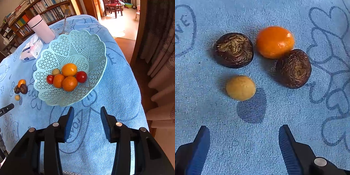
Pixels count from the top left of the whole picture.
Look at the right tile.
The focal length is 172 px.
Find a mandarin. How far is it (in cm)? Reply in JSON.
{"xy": [275, 41], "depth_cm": 16.8}
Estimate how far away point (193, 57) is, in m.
0.18
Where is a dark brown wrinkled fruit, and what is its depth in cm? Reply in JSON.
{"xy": [234, 50], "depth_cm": 16.7}
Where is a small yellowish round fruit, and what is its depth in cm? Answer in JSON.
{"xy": [240, 87], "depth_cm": 15.8}
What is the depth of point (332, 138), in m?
0.17
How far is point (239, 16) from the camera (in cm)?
20.4
